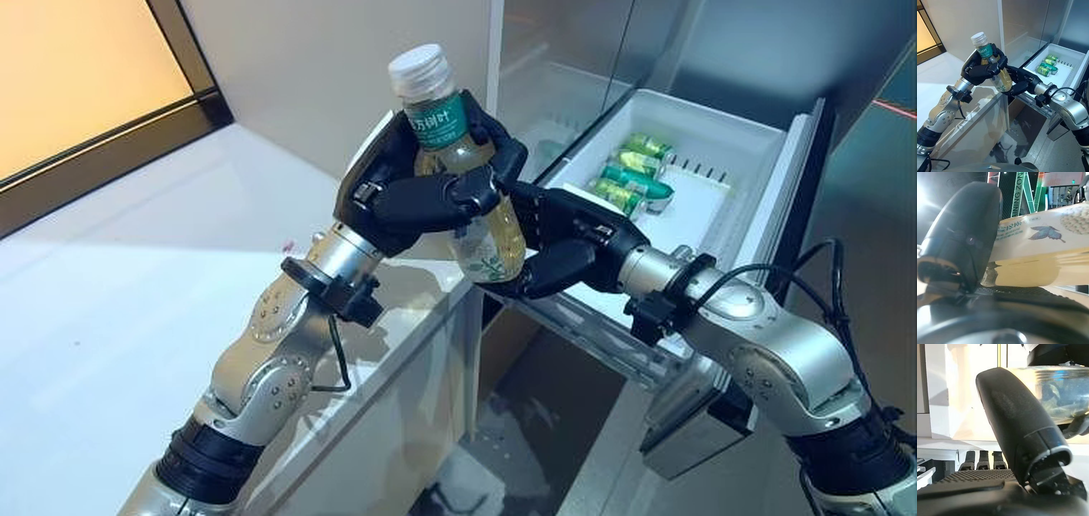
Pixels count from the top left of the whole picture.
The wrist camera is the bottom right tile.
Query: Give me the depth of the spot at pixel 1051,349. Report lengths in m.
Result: ~0.157 m
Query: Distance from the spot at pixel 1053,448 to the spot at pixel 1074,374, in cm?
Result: ~8.6 cm
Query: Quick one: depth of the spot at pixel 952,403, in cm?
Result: ~21.9 cm
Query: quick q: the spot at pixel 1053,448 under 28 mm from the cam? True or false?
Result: false
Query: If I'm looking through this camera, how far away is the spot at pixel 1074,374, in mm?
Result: ~102 mm
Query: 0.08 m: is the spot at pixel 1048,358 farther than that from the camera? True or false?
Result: true
